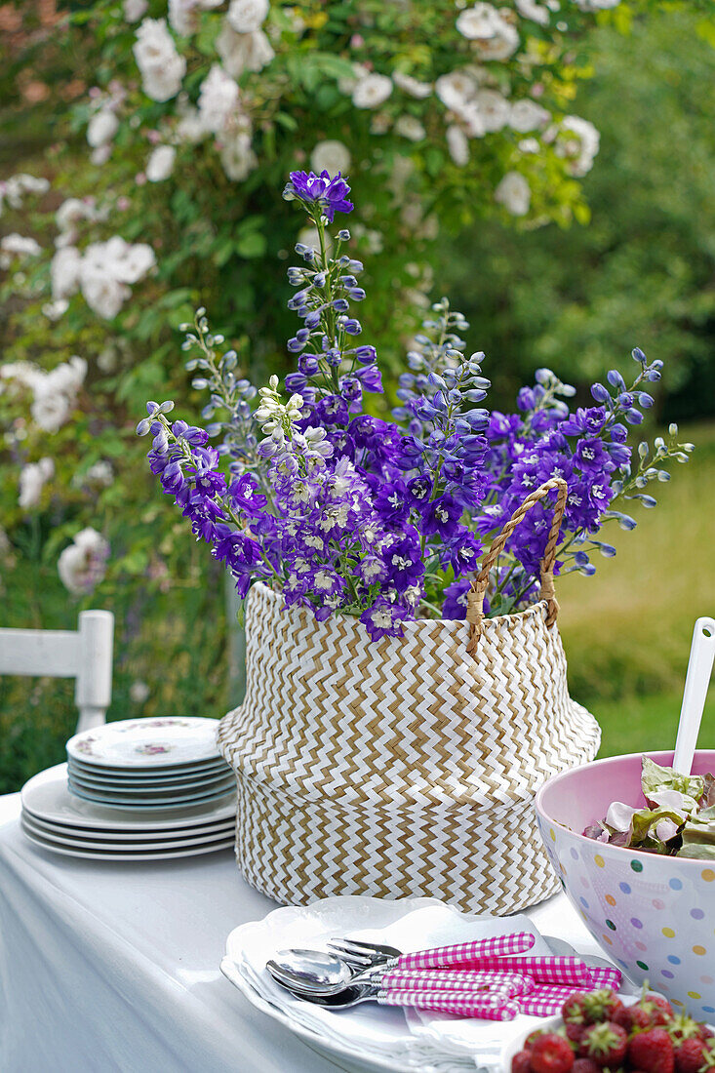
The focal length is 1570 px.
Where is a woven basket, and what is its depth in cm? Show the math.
Position in the image: (403, 749)
Endpoints: (238, 814), (567, 688)
Size in the image = √((567 − 238)² + (814 − 688)²) = 352 px
Actual size ≈ 30.3 cm
Distance from the camera = focal length × actual size / size in the image = 1570 × 30.3 / 352 = 135.1 cm
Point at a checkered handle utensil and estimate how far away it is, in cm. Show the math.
Position in the image: (457, 982)
Endpoints: (379, 977), (535, 985)
Size in the image = √((535 − 379)² + (985 − 977)²) = 156 px
Actual size ≈ 11.7 cm
Distance from the camera = focal length × actual size / size in the image = 1570 × 11.7 / 156 = 117.8 cm
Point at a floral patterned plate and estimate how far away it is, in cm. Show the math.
Position in the image: (147, 742)
Endpoints: (66, 748), (215, 737)
Size in the image = √((215 − 66)² + (748 − 737)²) = 149 px
Actual size ≈ 15.9 cm
Distance from the camera = focal length × actual size / size in the image = 1570 × 15.9 / 149 = 167.5 cm
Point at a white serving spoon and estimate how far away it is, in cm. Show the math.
Position in the image: (695, 694)
Endpoints: (681, 774), (707, 618)
Size in the image = √((707 − 681)² + (774 − 618)²) = 158 px
Actual size ≈ 13.3 cm
Distance from the camera = focal length × actual size / size in the image = 1570 × 13.3 / 158 = 132.2 cm
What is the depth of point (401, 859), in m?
1.35
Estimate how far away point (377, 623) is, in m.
1.32
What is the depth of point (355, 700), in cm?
134.9
